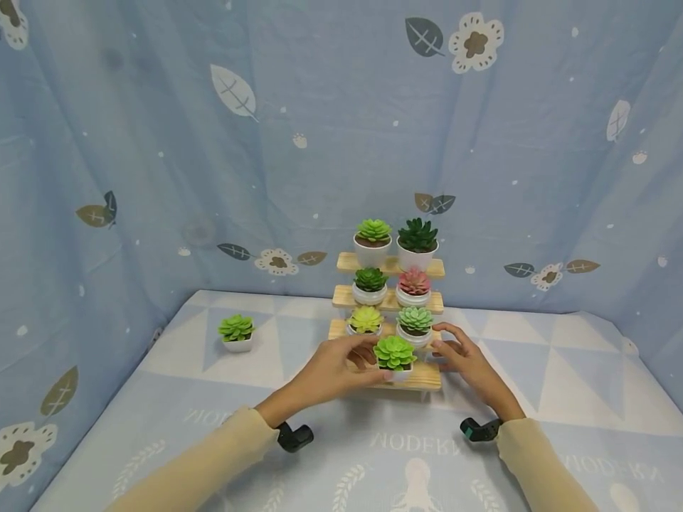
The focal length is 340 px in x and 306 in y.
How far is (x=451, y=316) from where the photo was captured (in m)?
0.776

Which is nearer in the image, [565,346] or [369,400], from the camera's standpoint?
[369,400]

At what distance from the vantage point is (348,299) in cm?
61.1

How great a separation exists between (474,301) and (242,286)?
561 millimetres

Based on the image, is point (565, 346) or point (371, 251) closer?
point (371, 251)

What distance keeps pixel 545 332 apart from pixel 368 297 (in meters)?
0.464

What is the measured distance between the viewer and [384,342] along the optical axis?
488mm

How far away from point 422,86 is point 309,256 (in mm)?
413

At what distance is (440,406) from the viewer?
57.9 centimetres

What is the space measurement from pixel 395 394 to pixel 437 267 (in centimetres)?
26.6

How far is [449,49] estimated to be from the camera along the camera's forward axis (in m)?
0.460

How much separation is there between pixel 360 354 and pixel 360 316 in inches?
2.66

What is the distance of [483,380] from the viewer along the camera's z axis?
51.1 cm

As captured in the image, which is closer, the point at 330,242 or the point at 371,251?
the point at 371,251

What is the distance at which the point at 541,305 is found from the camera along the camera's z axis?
79.1cm

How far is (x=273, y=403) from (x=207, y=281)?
47.8 centimetres

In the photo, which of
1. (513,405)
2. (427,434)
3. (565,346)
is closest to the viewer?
(513,405)

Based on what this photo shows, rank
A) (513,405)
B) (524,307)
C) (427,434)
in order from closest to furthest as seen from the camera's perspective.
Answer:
1. (513,405)
2. (427,434)
3. (524,307)

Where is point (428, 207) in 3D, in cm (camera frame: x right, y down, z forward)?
(16.7, -10.3, 63.4)

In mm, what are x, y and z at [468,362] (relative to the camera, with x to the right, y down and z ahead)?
(210, 196, 536)

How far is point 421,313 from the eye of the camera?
545mm

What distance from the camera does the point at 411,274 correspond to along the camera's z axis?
0.564 m

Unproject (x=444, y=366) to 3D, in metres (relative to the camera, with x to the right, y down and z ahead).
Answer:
(0.198, 0.236, 0.631)
